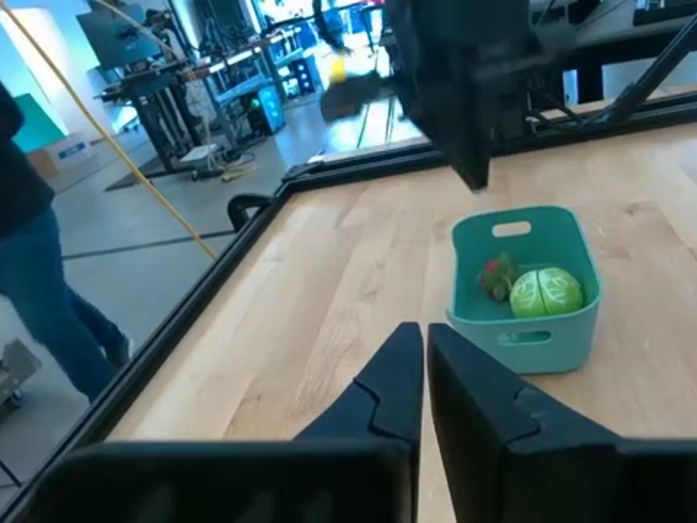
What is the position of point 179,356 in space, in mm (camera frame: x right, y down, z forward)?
(-166, 94, 475)

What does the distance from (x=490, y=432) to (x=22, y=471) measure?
2.055 metres

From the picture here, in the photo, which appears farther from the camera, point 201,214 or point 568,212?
point 201,214

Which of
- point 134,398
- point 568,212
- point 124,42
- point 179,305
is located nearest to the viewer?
point 568,212

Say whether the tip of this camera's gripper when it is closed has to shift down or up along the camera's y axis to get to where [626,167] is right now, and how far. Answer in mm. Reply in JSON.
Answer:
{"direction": "up", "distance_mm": 133}

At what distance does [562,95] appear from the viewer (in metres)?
0.978

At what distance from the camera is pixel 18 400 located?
6.693 ft

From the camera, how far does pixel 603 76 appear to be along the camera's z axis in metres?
0.937

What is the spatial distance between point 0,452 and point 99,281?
1.340m

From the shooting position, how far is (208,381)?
0.426 meters

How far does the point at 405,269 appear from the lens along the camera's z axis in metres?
0.490

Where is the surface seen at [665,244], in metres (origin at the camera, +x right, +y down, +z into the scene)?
(0.283, -0.015, 0.398)

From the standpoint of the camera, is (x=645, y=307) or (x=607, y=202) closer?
(x=645, y=307)

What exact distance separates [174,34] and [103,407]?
4244mm

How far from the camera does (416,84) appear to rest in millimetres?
305

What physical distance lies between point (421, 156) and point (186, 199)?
3469 millimetres

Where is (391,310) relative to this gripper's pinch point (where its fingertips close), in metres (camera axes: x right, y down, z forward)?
(0.022, 0.025, 0.329)

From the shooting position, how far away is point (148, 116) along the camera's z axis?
4.234m

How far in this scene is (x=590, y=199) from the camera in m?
0.502

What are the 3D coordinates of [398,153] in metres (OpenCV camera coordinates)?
(0.083, -0.177, 0.769)

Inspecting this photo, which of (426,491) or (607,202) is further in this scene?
(607,202)

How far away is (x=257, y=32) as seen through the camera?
15.359 feet

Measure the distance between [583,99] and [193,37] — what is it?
405.9 centimetres

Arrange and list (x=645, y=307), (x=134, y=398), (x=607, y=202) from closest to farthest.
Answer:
(x=645, y=307) < (x=134, y=398) < (x=607, y=202)

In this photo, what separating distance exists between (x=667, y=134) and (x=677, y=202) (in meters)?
0.196

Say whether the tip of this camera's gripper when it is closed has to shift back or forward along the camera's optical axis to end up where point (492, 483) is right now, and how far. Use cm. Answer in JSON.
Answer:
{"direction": "back", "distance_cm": 4.6}

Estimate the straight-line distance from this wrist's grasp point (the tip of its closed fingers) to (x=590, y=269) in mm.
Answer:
268
